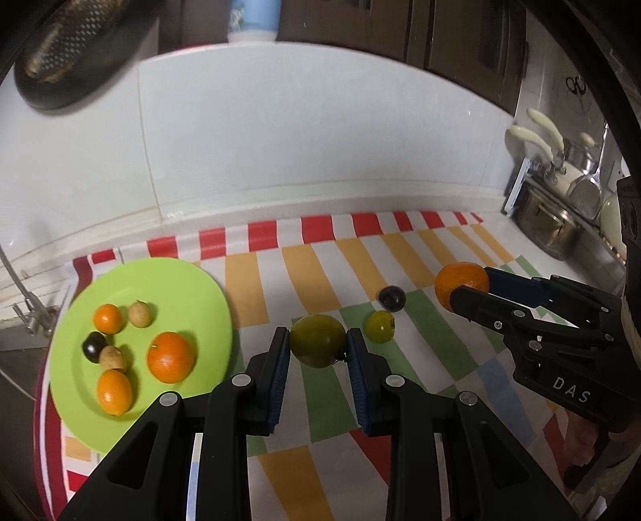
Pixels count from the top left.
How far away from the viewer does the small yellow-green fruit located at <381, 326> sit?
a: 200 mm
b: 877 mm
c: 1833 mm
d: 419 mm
a
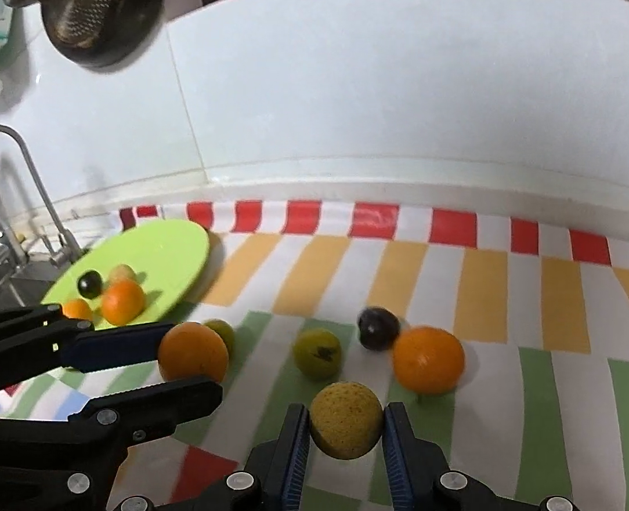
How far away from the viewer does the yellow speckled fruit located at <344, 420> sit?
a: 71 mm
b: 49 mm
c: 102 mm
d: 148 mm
c
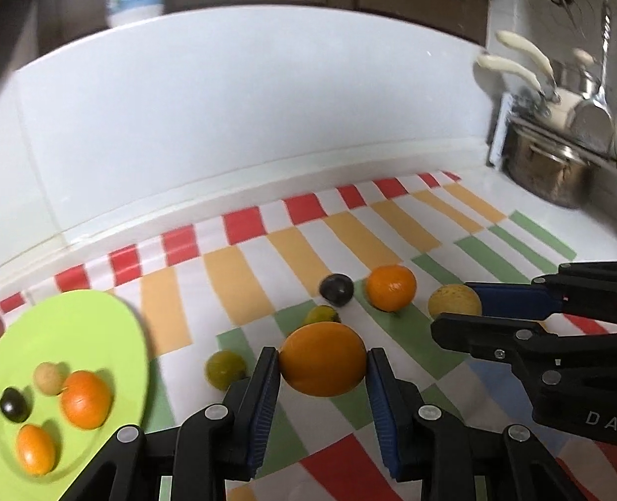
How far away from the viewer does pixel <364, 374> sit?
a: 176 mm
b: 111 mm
b
